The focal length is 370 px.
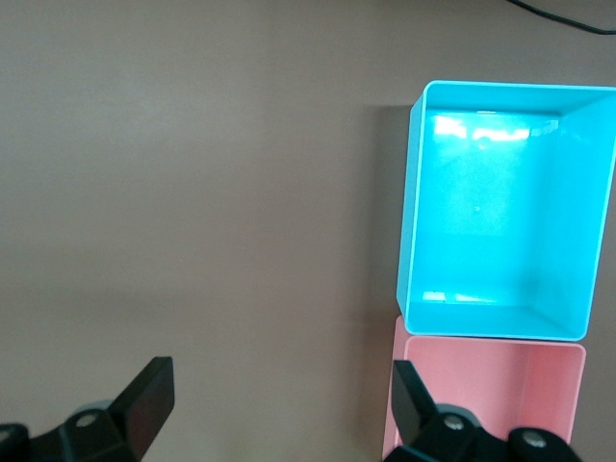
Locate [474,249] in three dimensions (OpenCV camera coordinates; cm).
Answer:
(25.5, 2.7, 57.6)

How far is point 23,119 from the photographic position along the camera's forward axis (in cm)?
55.5

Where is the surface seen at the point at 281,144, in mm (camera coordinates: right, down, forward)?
(-43, -131, 556)

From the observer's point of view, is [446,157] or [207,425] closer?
[446,157]

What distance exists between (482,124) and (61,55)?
628 mm

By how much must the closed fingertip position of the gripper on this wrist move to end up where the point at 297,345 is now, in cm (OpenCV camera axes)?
(-0.9, 12.2, 43.8)

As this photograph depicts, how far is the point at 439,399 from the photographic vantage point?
61.0 centimetres

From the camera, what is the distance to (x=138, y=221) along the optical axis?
22.66 inches

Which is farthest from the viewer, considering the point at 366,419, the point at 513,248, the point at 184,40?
the point at 366,419

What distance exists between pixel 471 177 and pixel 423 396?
19.86 inches

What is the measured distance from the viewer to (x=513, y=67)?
1.753ft

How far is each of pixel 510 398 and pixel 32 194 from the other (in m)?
0.832

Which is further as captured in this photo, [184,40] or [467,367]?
[467,367]

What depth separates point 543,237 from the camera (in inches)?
22.39

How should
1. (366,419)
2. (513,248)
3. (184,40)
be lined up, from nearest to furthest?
(184,40)
(513,248)
(366,419)

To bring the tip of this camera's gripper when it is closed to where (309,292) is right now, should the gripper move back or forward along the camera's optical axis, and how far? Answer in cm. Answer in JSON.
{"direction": "forward", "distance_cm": 42.5}

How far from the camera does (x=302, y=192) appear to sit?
0.566 metres

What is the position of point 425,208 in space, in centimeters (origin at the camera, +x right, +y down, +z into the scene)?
(17.6, -3.7, 56.7)

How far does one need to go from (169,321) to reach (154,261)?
0.334 ft

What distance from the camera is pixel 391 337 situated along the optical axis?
1.963 feet

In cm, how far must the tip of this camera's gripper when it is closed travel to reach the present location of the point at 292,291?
42.7

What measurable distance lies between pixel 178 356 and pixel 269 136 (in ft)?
1.260

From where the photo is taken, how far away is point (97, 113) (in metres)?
0.552

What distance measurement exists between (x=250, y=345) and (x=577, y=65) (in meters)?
0.646

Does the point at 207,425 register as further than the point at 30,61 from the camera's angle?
Yes

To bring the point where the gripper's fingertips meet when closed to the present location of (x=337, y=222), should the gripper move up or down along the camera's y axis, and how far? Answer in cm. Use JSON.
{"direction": "up", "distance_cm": 7.5}

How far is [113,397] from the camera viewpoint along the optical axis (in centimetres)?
62.1
